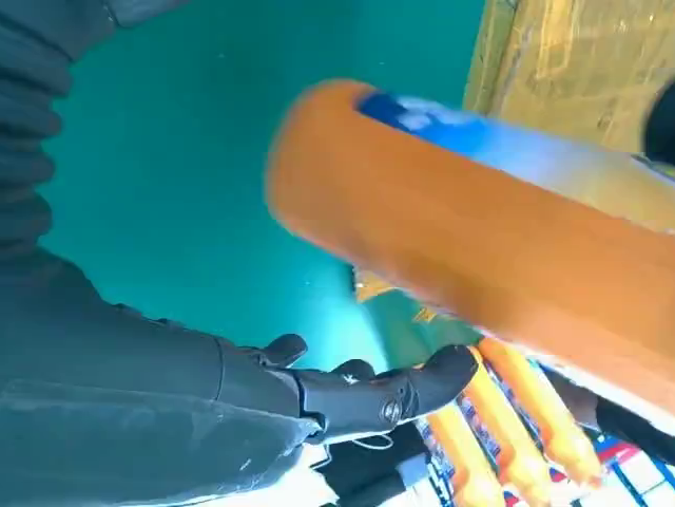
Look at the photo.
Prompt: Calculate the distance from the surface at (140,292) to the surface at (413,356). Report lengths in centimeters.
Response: around 43.2 cm

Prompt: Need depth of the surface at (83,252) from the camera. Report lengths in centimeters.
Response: around 35.0 cm

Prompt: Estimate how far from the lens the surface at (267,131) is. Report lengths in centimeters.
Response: around 34.2 cm

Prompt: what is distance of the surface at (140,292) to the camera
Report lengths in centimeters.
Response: around 40.7 cm

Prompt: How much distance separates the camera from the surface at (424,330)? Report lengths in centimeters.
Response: around 65.4 cm

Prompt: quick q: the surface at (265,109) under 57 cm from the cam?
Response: yes

